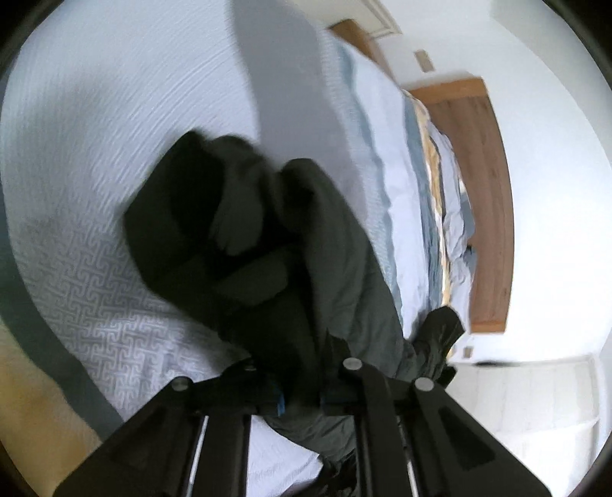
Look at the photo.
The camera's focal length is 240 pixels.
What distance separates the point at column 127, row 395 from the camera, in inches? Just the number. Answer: 3.3
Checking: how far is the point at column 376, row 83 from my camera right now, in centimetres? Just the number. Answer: 37.8
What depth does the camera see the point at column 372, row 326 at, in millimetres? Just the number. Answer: 202
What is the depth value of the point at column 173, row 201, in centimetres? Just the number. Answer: 10.1
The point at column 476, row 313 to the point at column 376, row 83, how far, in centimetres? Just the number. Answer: 183.2
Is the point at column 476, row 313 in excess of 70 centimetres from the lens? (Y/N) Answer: Y
